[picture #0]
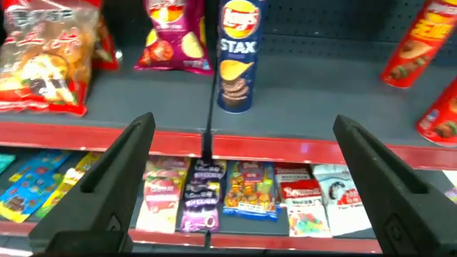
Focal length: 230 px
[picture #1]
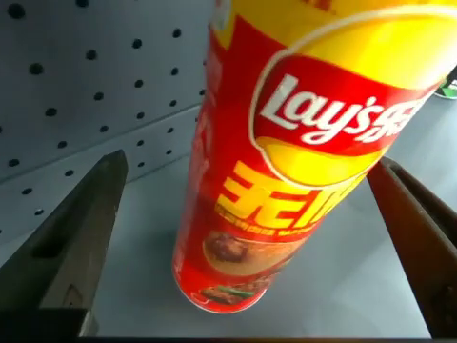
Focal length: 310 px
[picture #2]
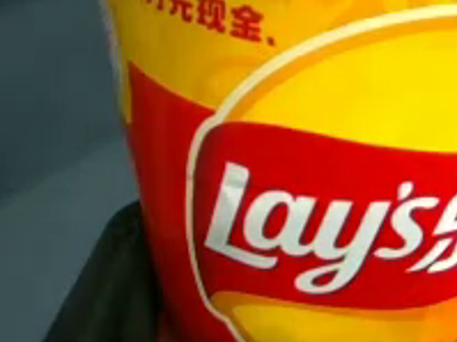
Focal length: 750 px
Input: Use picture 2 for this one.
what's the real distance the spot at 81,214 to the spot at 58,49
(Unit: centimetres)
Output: Somewhere around 15.8 cm.
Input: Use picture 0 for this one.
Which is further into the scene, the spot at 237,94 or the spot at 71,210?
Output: The spot at 237,94, it's more distant.
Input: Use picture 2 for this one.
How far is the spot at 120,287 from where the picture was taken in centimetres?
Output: I'd say 9.7 cm.
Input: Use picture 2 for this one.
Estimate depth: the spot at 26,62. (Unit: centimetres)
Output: I'd say 54.8 cm.
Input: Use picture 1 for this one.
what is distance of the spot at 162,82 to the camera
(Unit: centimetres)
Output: Somewhere near 21.2 cm.
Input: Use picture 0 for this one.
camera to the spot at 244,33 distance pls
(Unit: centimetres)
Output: Around 32.5 cm.
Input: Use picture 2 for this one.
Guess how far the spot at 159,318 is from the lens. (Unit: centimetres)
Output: The depth is 10.1 cm.
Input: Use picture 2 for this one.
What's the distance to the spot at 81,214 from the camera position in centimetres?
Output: 45.2 cm, roughly.
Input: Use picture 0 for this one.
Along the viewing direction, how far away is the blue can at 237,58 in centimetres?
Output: That's 35.0 cm.
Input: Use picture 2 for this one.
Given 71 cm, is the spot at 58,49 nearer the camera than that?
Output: yes
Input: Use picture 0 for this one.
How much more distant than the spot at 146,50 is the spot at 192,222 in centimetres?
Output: By about 18.0 cm.
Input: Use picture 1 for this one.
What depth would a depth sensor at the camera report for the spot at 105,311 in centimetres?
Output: About 18.7 cm.
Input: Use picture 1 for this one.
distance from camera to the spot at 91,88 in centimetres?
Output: I'd estimate 17.8 cm.
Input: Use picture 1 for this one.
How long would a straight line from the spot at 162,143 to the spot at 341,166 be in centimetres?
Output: The distance is about 19.3 cm.
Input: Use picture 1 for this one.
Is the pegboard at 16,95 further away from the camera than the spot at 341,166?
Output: yes
